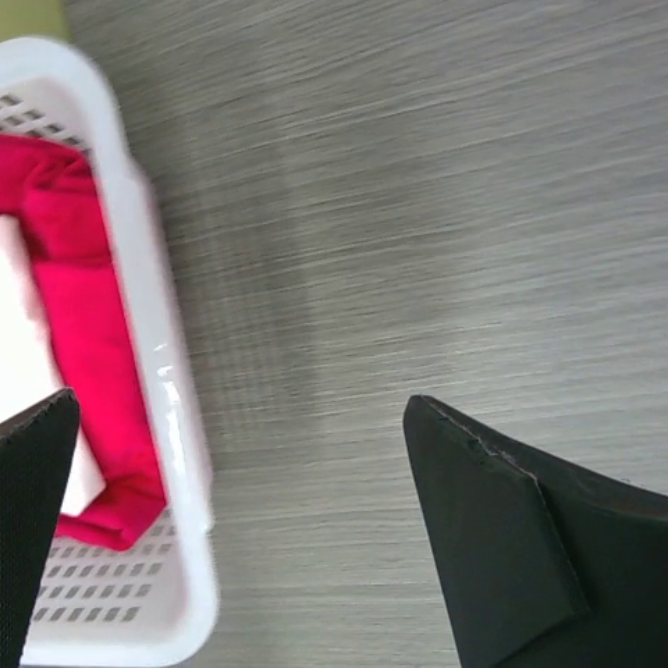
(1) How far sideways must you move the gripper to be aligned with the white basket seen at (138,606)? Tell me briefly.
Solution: Should be 2.1 inches left.
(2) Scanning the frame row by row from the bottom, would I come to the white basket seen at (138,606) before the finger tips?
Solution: Yes.
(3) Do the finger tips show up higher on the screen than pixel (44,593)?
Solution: Yes.
